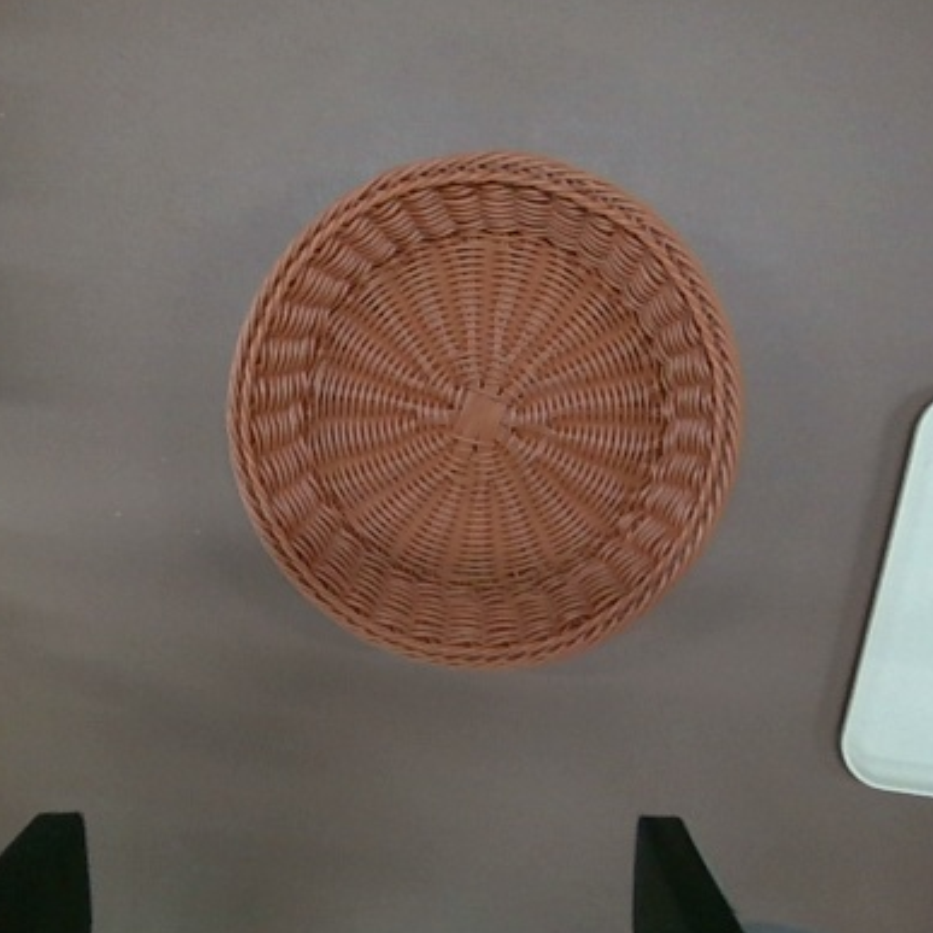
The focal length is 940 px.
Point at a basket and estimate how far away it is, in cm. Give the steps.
Position in the image: (488, 386)
Edge pixels: (485, 155), (485, 666)
Size in pixels = 666 - 155 = 511 px
True size ≈ 28.9 cm
Distance = focal length · true size / size in pixels = 940 · 28.9 / 511 = 53.2 cm
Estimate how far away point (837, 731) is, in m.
0.612
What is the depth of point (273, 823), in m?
0.640
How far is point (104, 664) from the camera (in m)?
0.625
